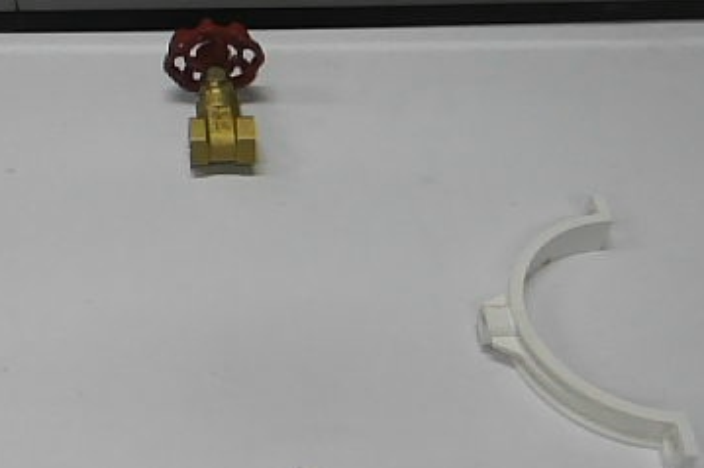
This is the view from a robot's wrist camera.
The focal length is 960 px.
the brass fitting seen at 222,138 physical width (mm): 32
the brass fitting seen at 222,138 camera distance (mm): 480
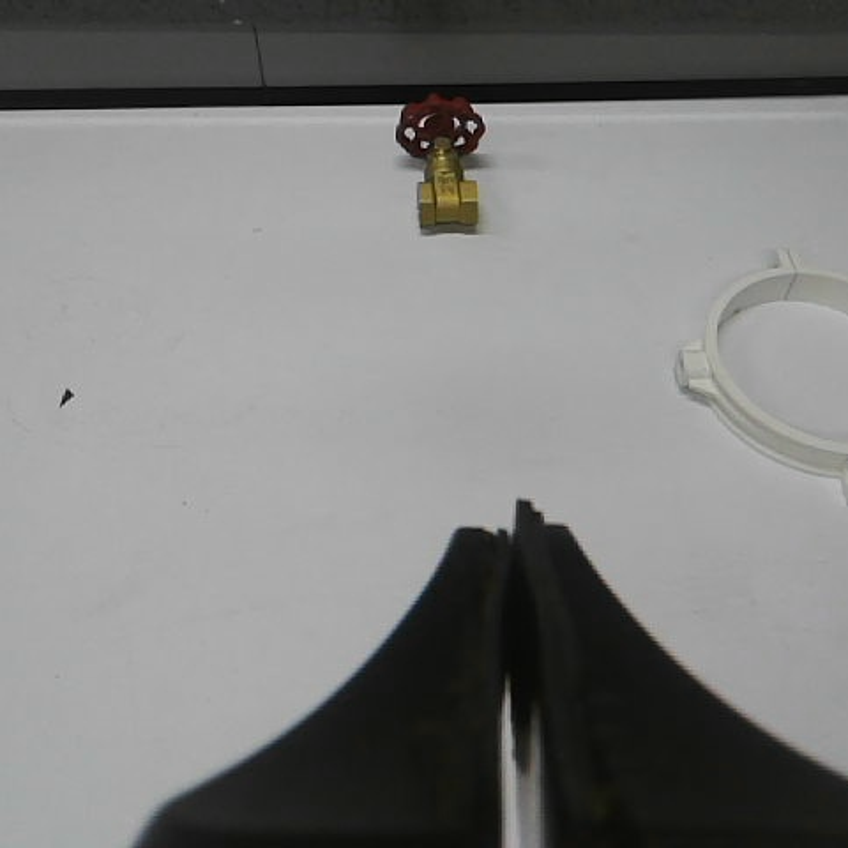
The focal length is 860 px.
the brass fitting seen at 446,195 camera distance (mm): 482
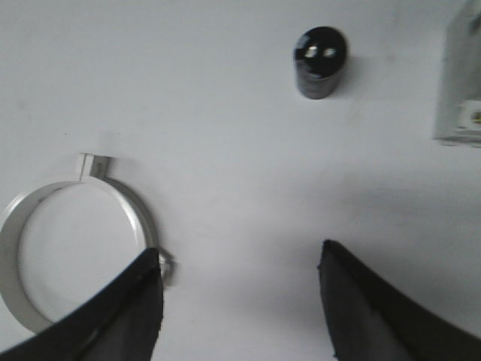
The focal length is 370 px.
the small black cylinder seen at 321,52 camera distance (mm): 214
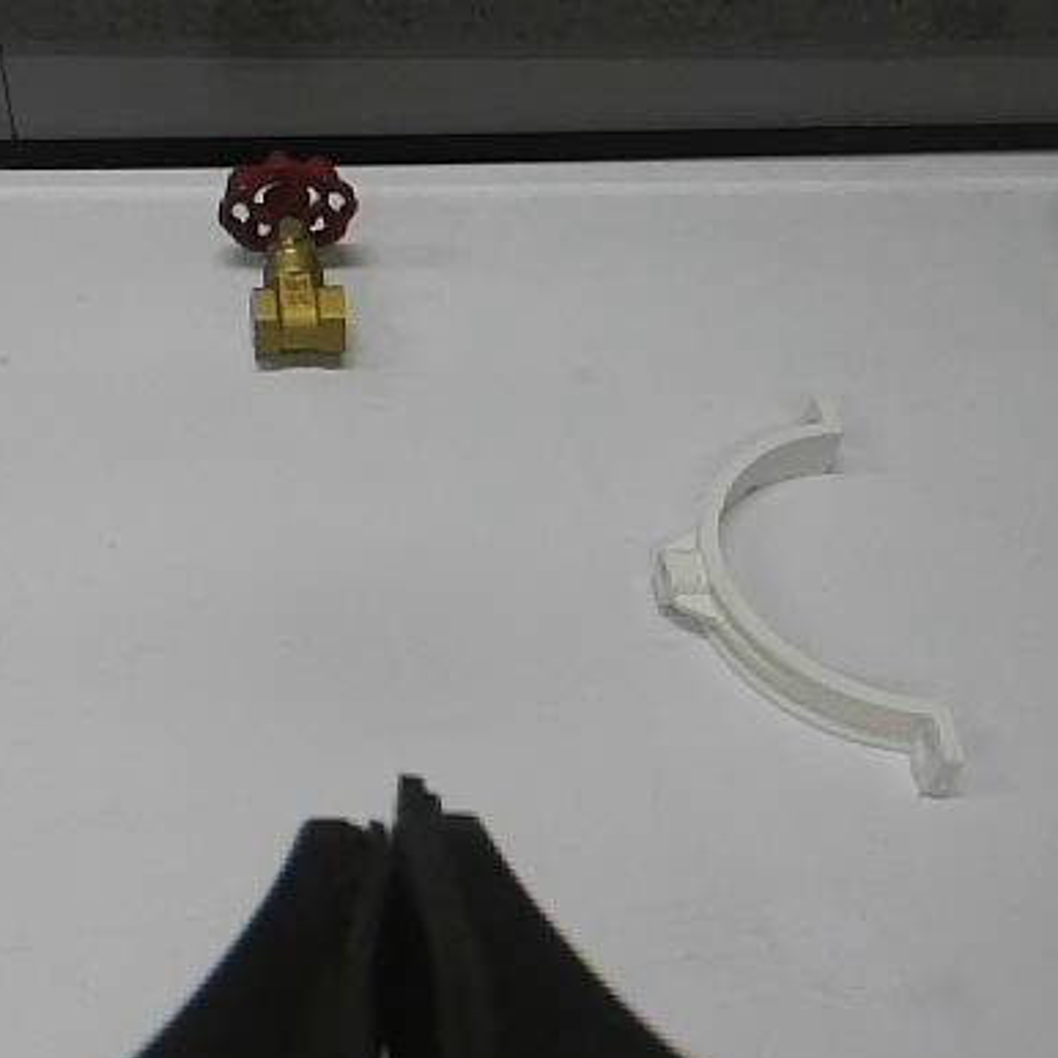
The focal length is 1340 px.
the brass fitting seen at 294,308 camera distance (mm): 481
